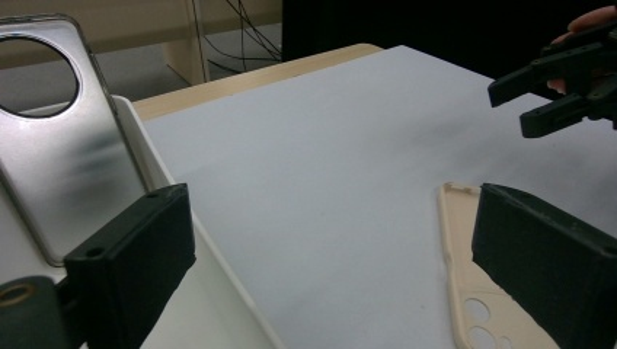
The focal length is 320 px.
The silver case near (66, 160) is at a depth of 22.6 cm.
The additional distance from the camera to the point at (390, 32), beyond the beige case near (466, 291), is 102.4 cm.
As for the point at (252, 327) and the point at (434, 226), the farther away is the point at (434, 226).
